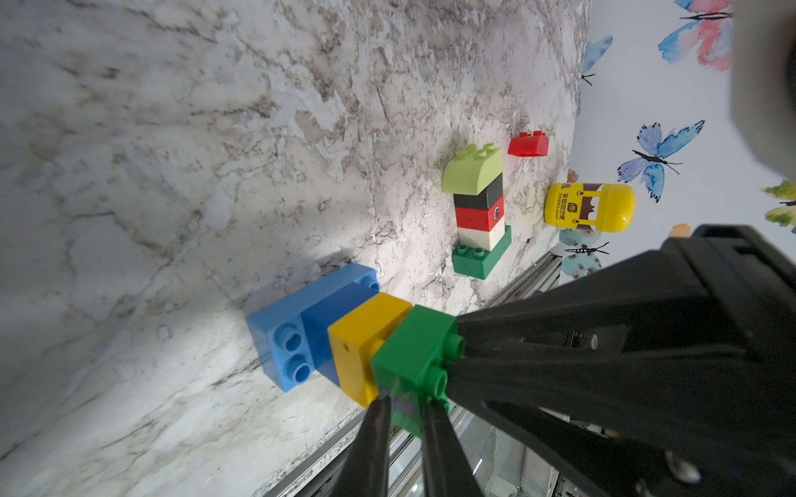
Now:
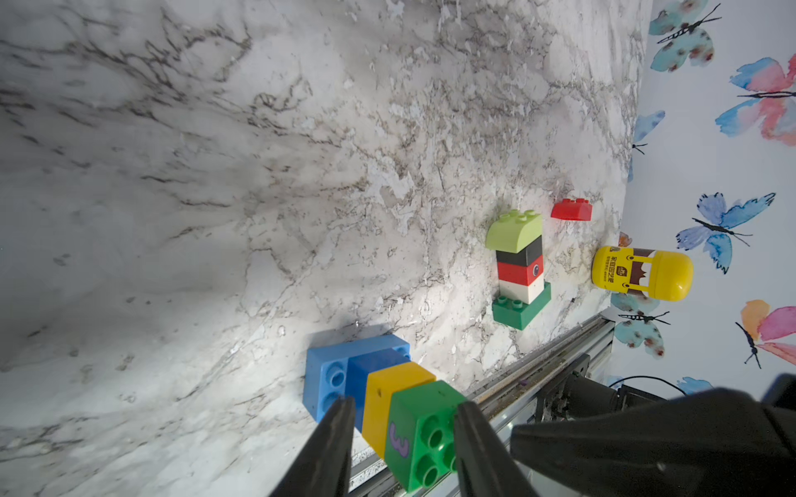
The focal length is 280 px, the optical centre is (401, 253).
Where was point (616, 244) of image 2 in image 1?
[565, 180]
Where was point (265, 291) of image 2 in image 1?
[119, 280]
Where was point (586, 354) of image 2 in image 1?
[538, 290]
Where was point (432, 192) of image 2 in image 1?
[371, 122]
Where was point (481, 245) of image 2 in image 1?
[437, 189]
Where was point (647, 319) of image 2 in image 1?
[590, 251]
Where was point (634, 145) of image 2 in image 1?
[583, 76]
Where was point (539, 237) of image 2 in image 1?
[499, 176]
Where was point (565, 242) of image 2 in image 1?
[521, 181]
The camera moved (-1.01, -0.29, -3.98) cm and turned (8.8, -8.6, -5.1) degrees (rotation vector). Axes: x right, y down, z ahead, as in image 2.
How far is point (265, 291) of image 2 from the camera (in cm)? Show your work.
In image 1: (119, 280)
Lens distortion: small
Without the rotation = (119, 280) rotated by (-8.8, 8.6, 5.1) degrees = (186, 297)
Shift in x = 186 - 265 = -79 px
Pixels from centre = 186 - 401 = -215 px
Depth = (focal length * move right - pixels from centre * move ahead) / shift = (280 * (-1.01) - (-215) * (-3.98)) / (-79) = (-282.8 - 855.7) / (-79) = -1138.5 / (-79) = 14.4 cm
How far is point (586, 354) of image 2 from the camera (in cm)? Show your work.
In image 1: (538, 290)
Lens distortion: small
Without the rotation = (538, 290) rotated by (-8.8, 8.6, 5.1) degrees = (595, 357)
Shift in x = 595 - 586 = 9 px, too small to triangulate
Estimated depth ≈ 50.5 cm
